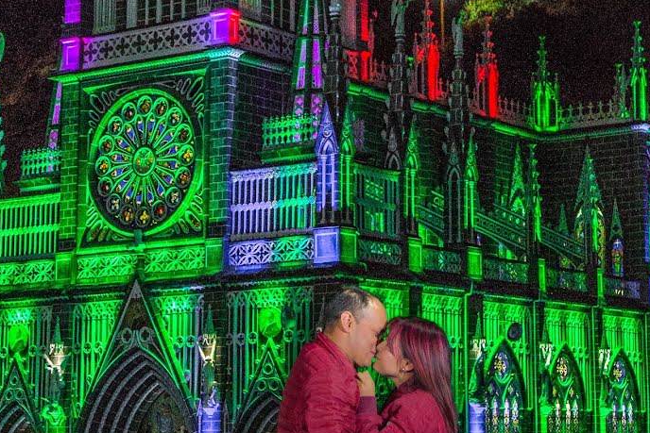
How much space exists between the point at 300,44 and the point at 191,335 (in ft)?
22.1

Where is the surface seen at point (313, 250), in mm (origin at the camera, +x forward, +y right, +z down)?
(35759, -239, 688)

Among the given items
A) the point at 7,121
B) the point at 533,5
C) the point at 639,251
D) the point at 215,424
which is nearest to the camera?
the point at 215,424

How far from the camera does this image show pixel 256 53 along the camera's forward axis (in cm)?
3864

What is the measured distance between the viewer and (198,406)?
37480 mm

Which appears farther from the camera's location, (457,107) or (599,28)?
(599,28)

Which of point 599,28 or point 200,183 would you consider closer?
point 200,183

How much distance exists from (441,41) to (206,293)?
31187 millimetres

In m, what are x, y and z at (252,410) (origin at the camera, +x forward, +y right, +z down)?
(36.86, -1.51, 4.06)

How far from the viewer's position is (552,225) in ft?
158

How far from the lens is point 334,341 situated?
44.1 ft

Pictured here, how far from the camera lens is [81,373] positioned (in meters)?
39.6

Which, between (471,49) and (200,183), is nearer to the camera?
(200,183)

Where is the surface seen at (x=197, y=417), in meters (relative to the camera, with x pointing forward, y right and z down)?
(37.39, -2.68, 4.25)

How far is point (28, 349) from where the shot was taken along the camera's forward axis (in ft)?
134

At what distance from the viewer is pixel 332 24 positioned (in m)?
37.4

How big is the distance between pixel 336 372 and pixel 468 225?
88.3 feet

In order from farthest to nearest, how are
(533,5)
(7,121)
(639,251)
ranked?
(533,5) > (7,121) > (639,251)

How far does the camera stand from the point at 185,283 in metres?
38.0

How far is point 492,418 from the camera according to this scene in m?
41.2

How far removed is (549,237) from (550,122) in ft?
15.4

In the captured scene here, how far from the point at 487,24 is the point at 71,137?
12.7 m

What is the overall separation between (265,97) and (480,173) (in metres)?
8.44
